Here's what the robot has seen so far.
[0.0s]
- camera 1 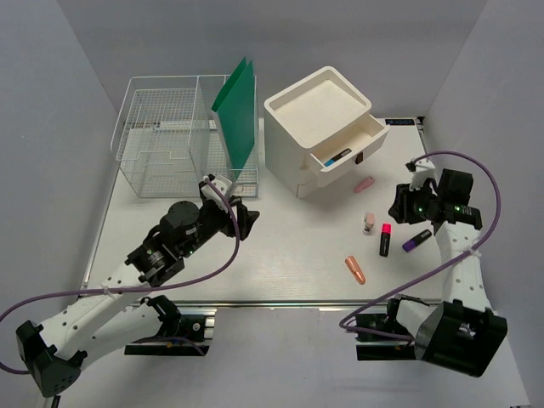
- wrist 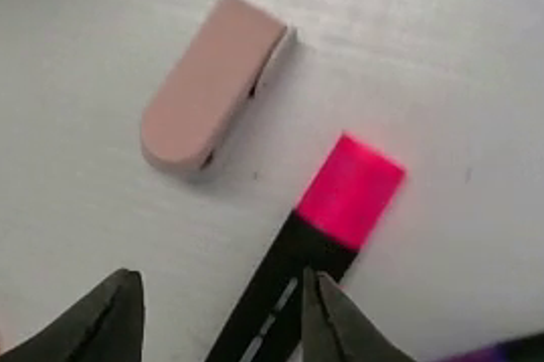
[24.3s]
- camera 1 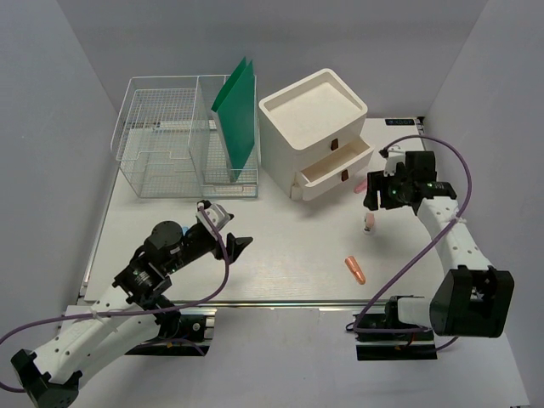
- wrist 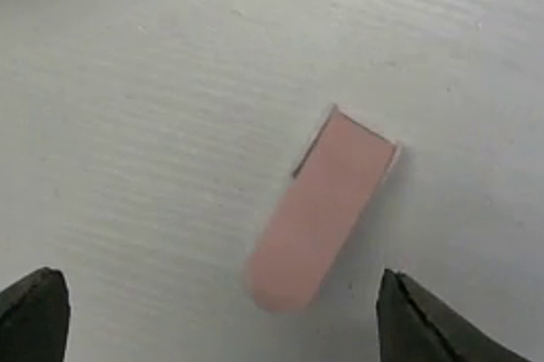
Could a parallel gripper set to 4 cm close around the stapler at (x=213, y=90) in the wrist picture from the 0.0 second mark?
yes
